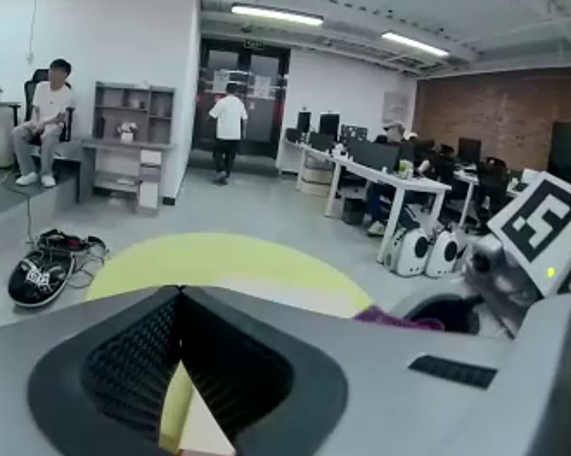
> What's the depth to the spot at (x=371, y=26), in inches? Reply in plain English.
Along the camera's viewing axis, the spot at (x=371, y=26) is 129.2 inches out.
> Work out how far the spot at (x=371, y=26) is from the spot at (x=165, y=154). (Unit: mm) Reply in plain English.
In the real scene, the spot at (x=371, y=26) and the spot at (x=165, y=154) are separated by 3496 millimeters, point to point.
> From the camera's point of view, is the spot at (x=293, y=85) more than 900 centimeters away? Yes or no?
No
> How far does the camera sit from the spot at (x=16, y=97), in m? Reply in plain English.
Measured from the camera, the spot at (x=16, y=97) is 1.621 meters away.
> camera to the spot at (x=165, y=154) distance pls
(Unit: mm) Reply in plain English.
The distance between the lens and the spot at (x=165, y=154) is 2432 millimeters.
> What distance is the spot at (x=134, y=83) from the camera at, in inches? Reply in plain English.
The range from the camera to the spot at (x=134, y=83) is 80.9 inches.
